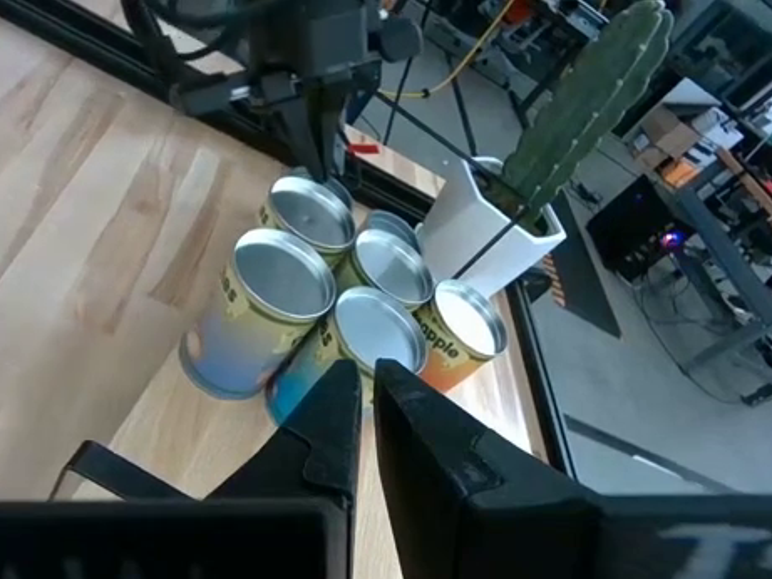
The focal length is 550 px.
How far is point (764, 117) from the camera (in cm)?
362.3
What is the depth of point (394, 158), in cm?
79.4
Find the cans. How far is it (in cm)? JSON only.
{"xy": [283, 276], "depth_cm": 32.0}
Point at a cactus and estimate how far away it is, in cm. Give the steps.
Pixel: (580, 107)
Opposite edges: (556, 86), (611, 130)
Apparent size = √((611 - 556)² + (130 - 86)²) = 70 px
Actual size ≈ 6.5 cm
Depth = focal length × actual size / apparent size = 550 × 6.5 / 70 = 51.1 cm
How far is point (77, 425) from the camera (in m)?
0.342
